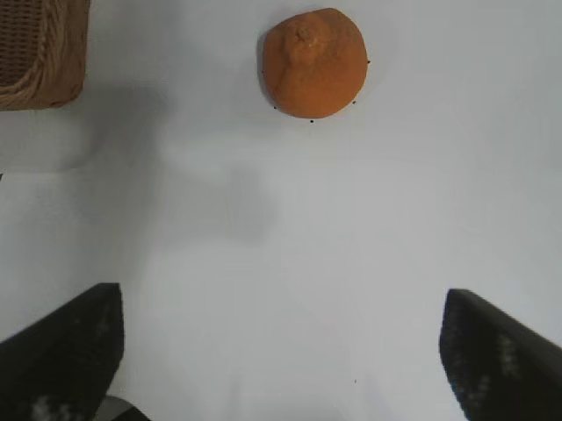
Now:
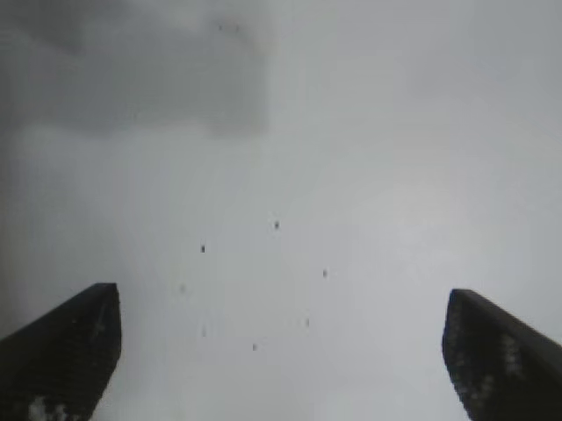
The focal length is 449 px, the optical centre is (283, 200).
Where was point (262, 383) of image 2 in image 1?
[326, 337]
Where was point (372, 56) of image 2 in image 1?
[434, 41]
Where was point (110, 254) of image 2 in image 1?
[202, 201]
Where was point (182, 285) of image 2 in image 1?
[259, 233]
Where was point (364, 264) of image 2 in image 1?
[427, 223]
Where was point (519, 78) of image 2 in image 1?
out of view
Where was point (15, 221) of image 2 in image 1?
[130, 168]
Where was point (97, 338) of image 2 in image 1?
on the gripper
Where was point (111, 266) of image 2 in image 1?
[202, 211]
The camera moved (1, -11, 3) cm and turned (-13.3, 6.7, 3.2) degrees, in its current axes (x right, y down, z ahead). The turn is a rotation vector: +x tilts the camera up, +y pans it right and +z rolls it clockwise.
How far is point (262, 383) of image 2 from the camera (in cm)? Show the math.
Same point in image 1: (326, 337)
Lens distortion: small
Corrected for the turn = (326, 337) rotated by (13.3, -6.7, -3.2) degrees = (277, 227)
Disparity in y = 227 - 383 = -156 px
Pixels from centre = 227 - 200 = 27 px
Depth = (focal length * move down - pixels from centre * move ahead) / disparity = (449 * (-11) - 27 * 3) / (-156) = (-4939 - 81) / (-156) = -5020 / (-156) = 32.2 cm
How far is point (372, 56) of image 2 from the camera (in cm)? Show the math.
Same point in image 1: (434, 41)
Lens distortion: small
Corrected for the turn = (434, 41) rotated by (13.3, -6.7, -3.2) degrees = (379, -89)
Disparity in y = -89 - 56 = -145 px
Pixels from centre = -89 - 200 = -289 px
Depth = (focal length * move down - pixels from centre * move ahead) / disparity = (449 * (-11) - (-289) * 3) / (-145) = (-4939 - (-867)) / (-145) = -4072 / (-145) = 28.1 cm
